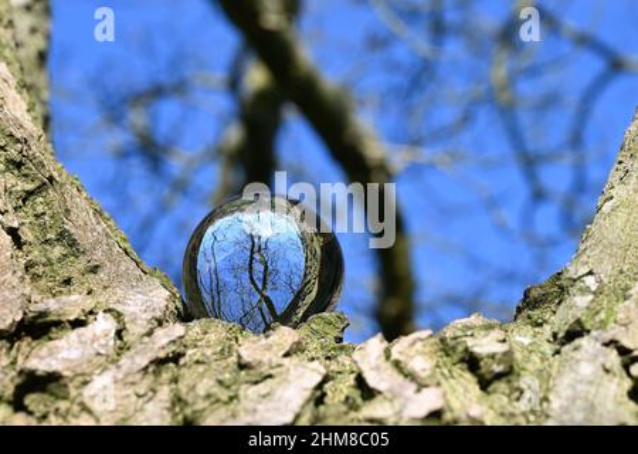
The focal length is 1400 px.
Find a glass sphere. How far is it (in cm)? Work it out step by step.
Location: (261, 264)
Opposite edges: (183, 268), (342, 260)
Apparent span = √((342 - 183)² + (268 - 260)²) = 159 px
Physical span ≈ 8.0 cm
Depth = focal length × physical span / apparent span = 1400 × 8.0 / 159 = 70.4 cm
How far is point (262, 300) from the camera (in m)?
0.694
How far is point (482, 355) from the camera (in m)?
0.605
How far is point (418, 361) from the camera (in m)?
0.602
